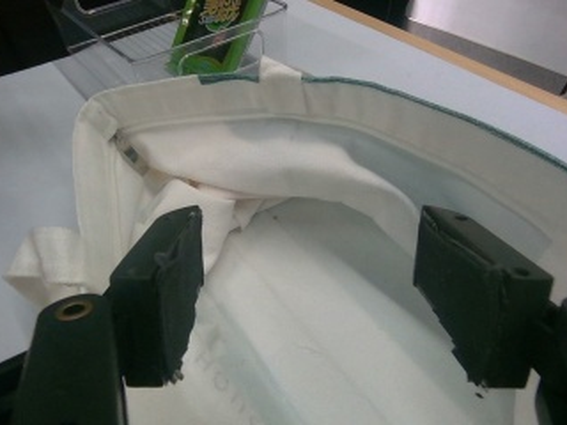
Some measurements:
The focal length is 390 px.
From the viewpoint of this photo, point (85, 89) is 0.405m away.
Looking at point (390, 390) and point (305, 45), what sits nearer the lens is point (390, 390).
The camera sees point (27, 84) at a depth of 0.415m.
Looking through the camera, point (434, 190) is about 0.203m away.
In the real scene, point (204, 119) and point (85, 89) are separated by 0.243m, point to point.
As the crow flies, point (434, 190) to point (277, 153) is 0.089m.
